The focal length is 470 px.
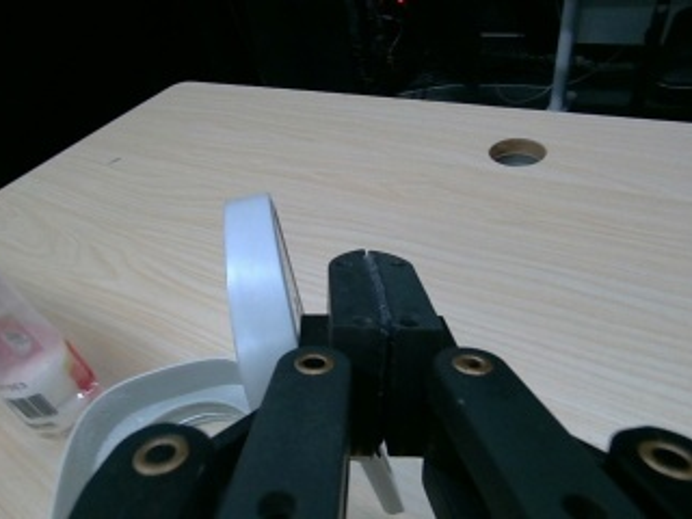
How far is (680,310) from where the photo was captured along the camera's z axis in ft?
0.943

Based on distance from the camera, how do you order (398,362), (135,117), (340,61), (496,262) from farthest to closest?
(340,61) > (135,117) > (496,262) > (398,362)

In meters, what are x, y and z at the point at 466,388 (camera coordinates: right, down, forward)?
(0.017, 0.018, 0.068)

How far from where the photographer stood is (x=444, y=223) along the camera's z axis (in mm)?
378

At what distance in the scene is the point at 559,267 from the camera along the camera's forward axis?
1.073 feet

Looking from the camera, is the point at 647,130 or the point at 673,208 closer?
the point at 673,208

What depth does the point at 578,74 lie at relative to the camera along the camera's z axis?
1.751 m

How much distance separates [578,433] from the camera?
24.3 cm

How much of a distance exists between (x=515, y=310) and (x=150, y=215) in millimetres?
346

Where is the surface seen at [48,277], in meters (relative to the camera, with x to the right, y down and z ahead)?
(-0.266, 0.016, 0.407)

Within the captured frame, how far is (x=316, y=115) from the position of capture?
1.839 ft

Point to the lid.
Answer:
[256, 293]

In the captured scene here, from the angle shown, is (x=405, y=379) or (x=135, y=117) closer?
(x=405, y=379)

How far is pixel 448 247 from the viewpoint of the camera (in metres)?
0.357

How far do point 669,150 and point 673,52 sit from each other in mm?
755

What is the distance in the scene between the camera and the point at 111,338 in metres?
0.340

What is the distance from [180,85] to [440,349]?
2.449ft

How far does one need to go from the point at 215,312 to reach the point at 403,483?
18.1cm
